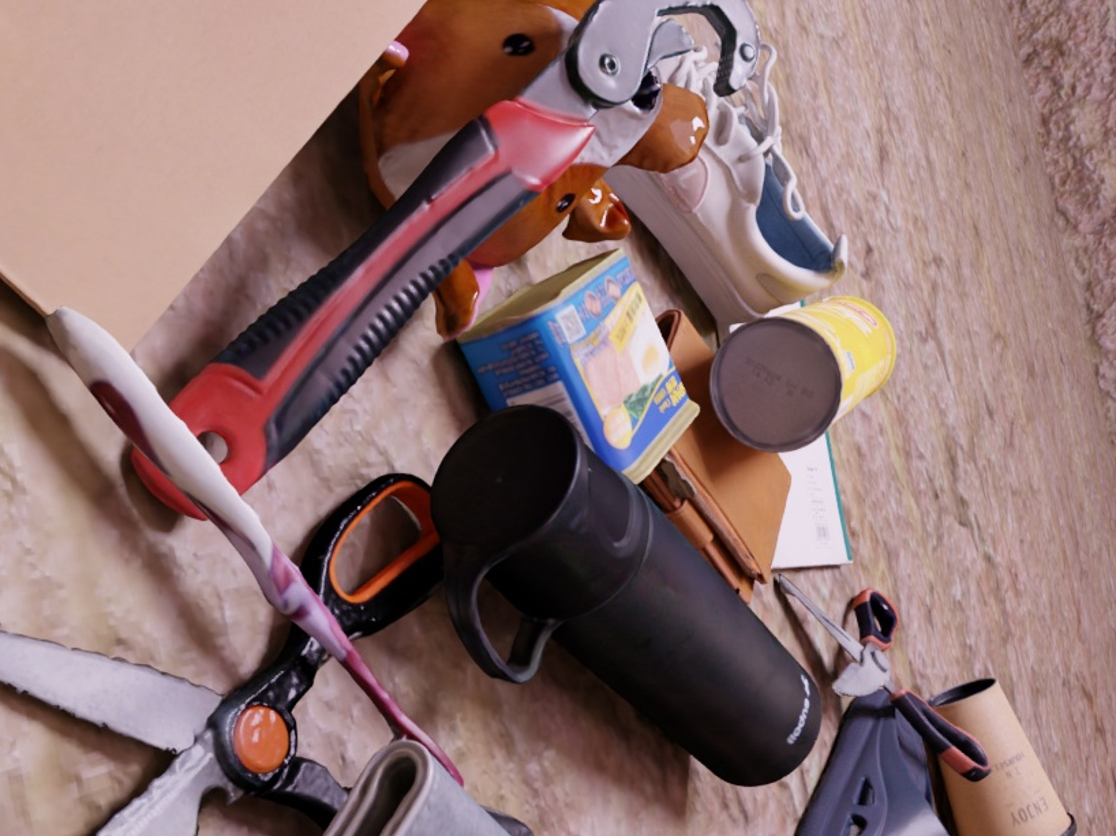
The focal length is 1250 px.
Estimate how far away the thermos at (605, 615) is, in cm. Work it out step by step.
Edge pixels: (462, 433), (781, 780)
Physical size parallel to the image plane ≈ 19.4 cm
Size in pixels = √((781 − 462)² + (780 − 433)²) = 471 px
Distance = focal length × physical size ÷ size in pixels = 1250 × 19.4 ÷ 471 = 51.5 cm
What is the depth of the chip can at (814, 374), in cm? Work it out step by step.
Edge pixels: (710, 373), (892, 372)
Physical size parallel to the image plane ≈ 10.5 cm
Size in pixels = √((892 − 710)² + (373 − 372)²) = 182 px
Distance = focal length × physical size ÷ size in pixels = 1250 × 10.5 ÷ 182 = 72.1 cm
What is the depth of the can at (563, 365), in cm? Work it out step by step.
Edge pixels: (543, 279), (640, 483)
Physical size parallel to the image plane ≈ 9.7 cm
Size in pixels = √((640 − 543)² + (483 − 279)²) = 226 px
Distance = focal length × physical size ÷ size in pixels = 1250 × 9.7 ÷ 226 = 53.7 cm
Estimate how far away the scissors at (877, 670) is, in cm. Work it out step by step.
Edge pixels: (774, 579), (986, 776)
Physical size parallel to the image plane ≈ 18.7 cm
Size in pixels = √((986 − 774)² + (776 − 579)²) = 289 px
Distance = focal length × physical size ÷ size in pixels = 1250 × 18.7 ÷ 289 = 80.9 cm
